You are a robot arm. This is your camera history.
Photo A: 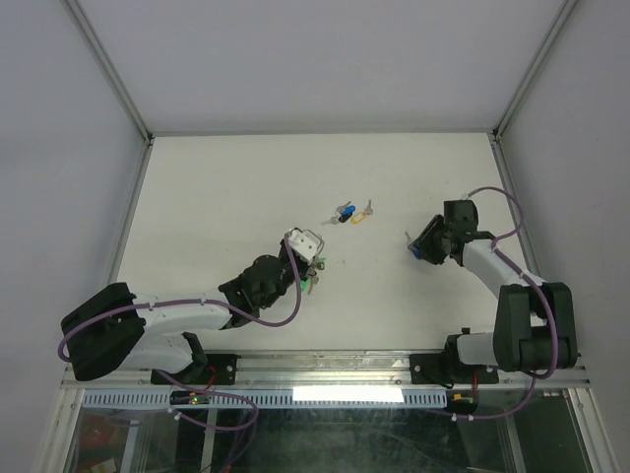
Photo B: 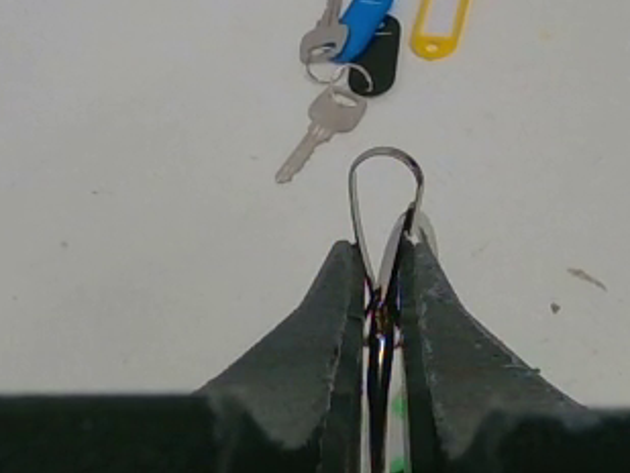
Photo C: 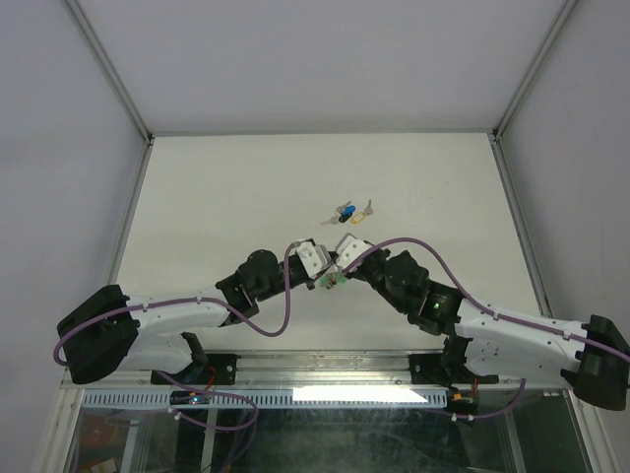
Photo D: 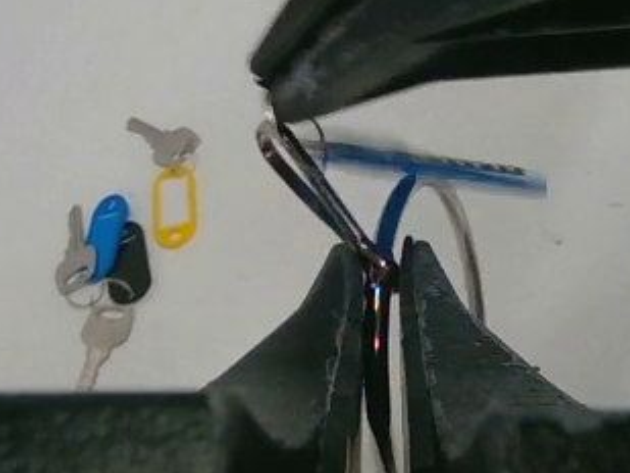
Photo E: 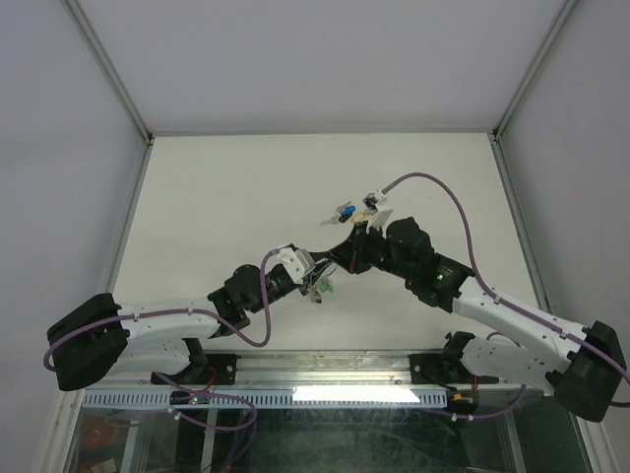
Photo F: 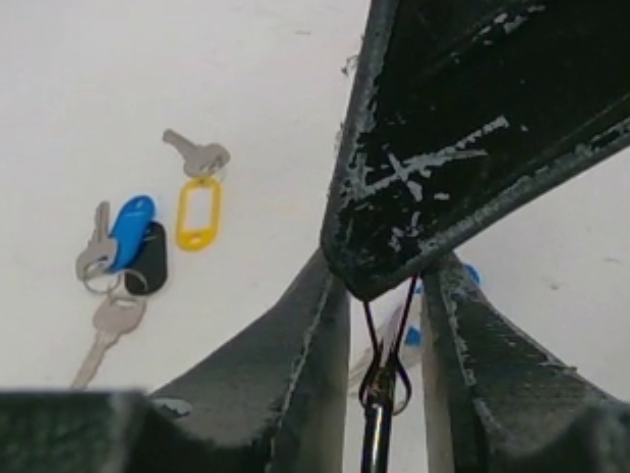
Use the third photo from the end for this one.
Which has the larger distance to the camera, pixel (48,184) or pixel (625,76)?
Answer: pixel (48,184)
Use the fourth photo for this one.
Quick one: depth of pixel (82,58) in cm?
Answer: 49.9
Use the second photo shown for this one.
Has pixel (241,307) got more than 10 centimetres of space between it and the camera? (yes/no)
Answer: yes
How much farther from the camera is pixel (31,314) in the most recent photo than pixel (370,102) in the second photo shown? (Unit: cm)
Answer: 6.7
